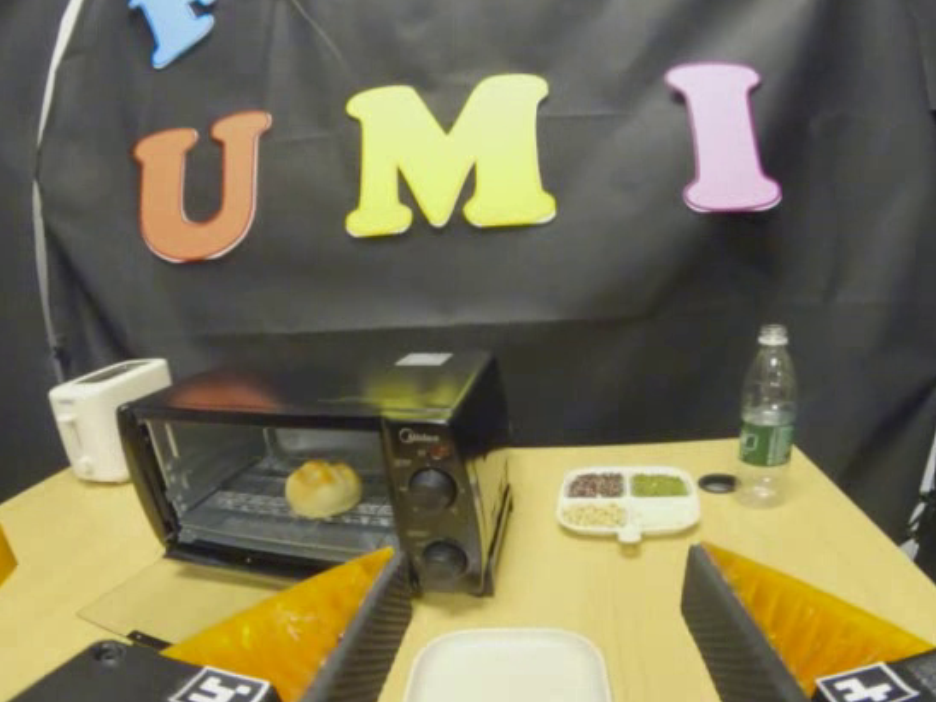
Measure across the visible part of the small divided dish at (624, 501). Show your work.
True size ≈ 15.8 cm
Edge pixels: (557, 504), (699, 504)
Size in the image = 699 − 557 = 142 px
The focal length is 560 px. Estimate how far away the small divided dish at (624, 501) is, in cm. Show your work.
Distance = focal length × true size / size in the image = 560 × 15.8 / 142 = 62.3 cm
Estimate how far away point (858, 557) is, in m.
0.430
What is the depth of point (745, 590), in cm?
12.0
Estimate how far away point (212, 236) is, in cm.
90.6
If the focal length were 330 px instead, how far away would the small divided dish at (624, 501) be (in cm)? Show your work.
Distance = focal length × true size / size in the image = 330 × 15.8 / 142 = 36.7 cm
